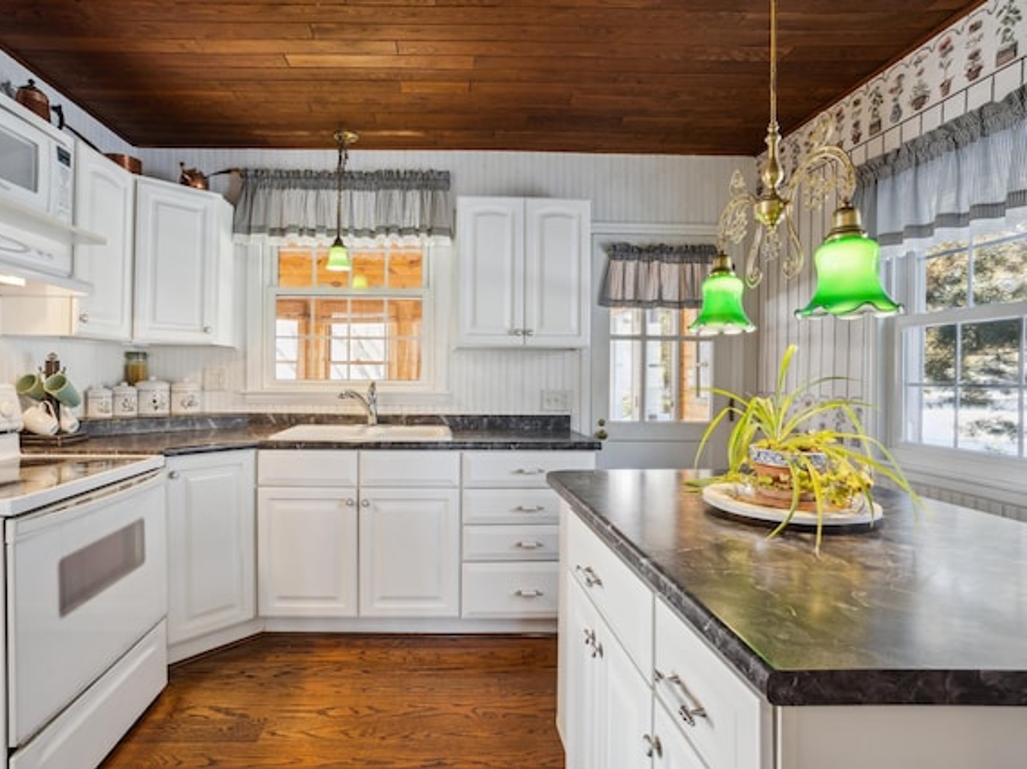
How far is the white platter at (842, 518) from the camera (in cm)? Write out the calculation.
Opposite edges: (700, 496), (883, 518)
Actual span ≈ 37.3 cm
Span in pixels = sqrt((883 - 700)^2 + (518 - 496)^2) = 184 px
Focal length ≈ 580 px
Distance = focal length * actual span / span in pixels = 580 * 37.3 / 184 = 117.6 cm
